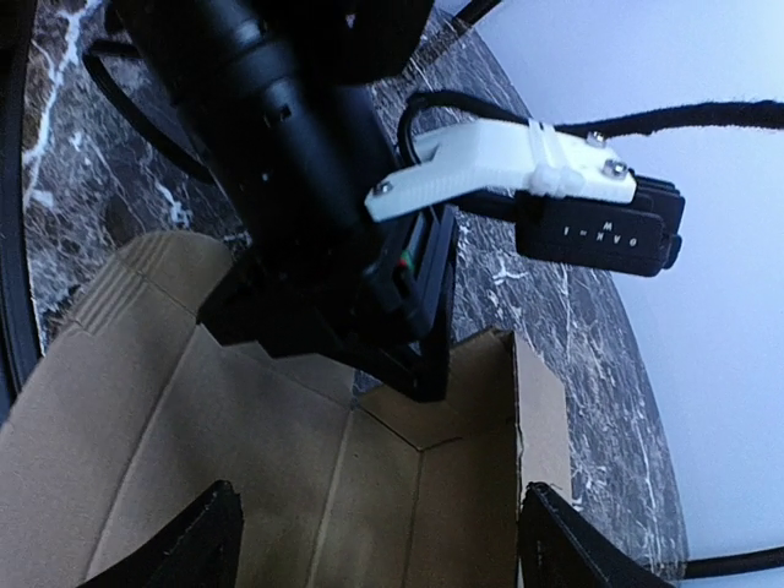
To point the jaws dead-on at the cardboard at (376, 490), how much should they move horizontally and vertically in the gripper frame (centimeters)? 0.3 cm to the left / 9.0 cm down
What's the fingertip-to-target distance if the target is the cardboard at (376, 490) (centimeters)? 11.7 cm
